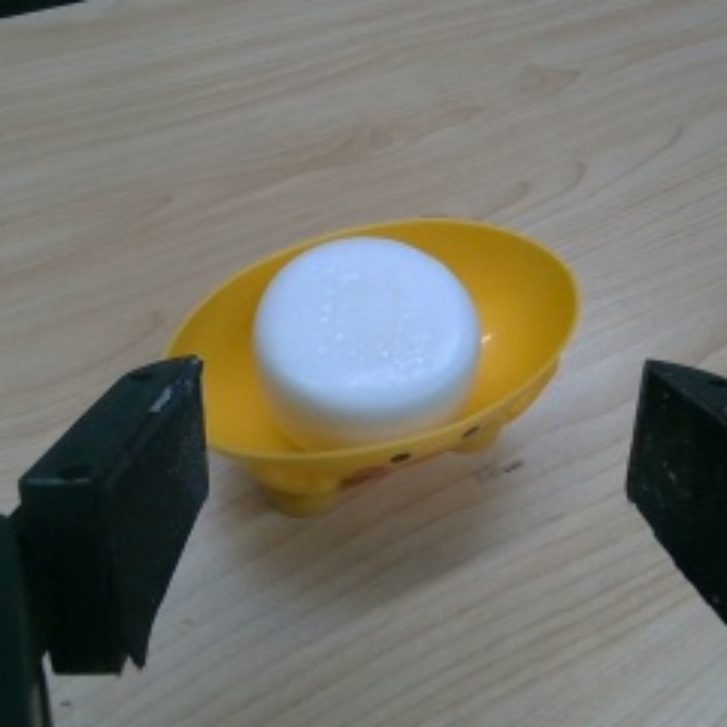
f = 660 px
Would you say the white ball is narrower than 0.15 meters? Yes or no?
Answer:
Yes.
Along the camera's axes, how far is it from the white ball at pixel column 365, row 337 to the small yellow plastic duck-faced bowl at pixel column 513, row 274 in each of left/right, up/down and forward/back? (Unit: m) Use signs: + is right and up and forward.
Answer:
(0.049, 0.022, 0.036)
